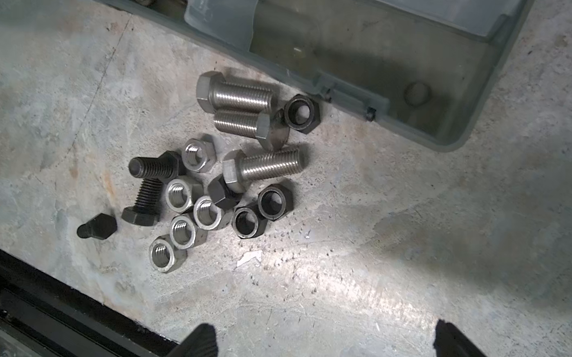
How far does the screws near x=238, y=96 lie from the point of view of this shot? Answer in a sentence.
Measured from the camera, the screws near x=238, y=96 are 18.4 centimetres away.
How much distance separates the camera from point x=359, y=161? Answer in a sentence.
The distance between the lens and point x=359, y=161 is 17.0 centimetres.
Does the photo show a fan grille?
nope
